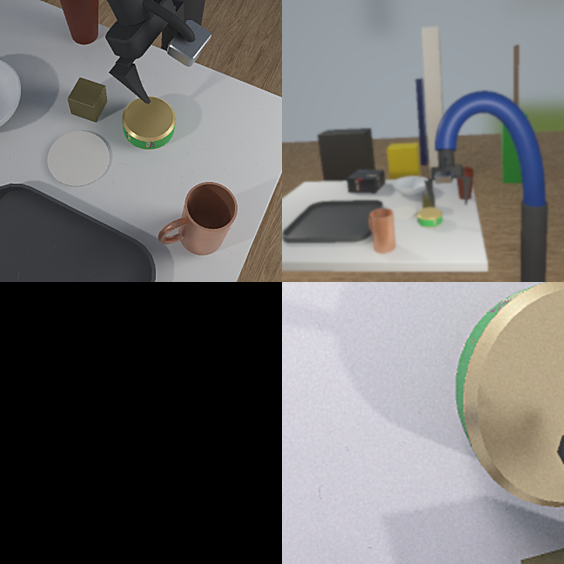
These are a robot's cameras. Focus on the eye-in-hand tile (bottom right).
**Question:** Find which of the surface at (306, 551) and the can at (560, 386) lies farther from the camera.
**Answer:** surface at (306, 551)

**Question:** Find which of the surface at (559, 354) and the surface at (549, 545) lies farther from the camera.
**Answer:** surface at (549, 545)

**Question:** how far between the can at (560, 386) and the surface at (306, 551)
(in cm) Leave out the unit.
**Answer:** 14.1

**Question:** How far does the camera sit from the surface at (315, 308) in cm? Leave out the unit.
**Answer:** 14.5

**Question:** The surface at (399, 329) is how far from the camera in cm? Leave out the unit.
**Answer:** 14.8

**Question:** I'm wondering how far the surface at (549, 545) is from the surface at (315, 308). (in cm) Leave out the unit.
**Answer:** 15.8

